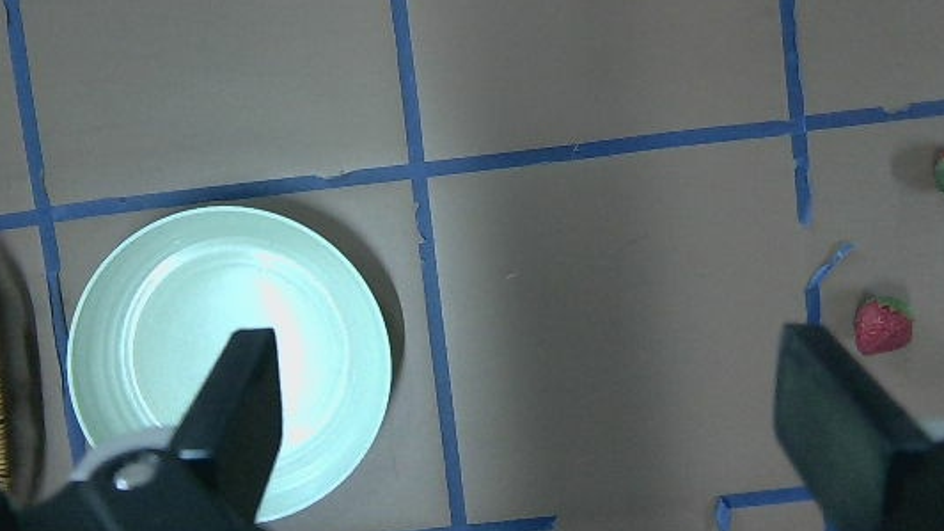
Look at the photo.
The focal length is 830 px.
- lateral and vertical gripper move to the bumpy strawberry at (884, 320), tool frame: 9.2 in right / 5.3 in down
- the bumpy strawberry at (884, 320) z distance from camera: 19.6 in
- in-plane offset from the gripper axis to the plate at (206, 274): 7.2 in left / 4.5 in down
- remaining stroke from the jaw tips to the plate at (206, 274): 13.4 in
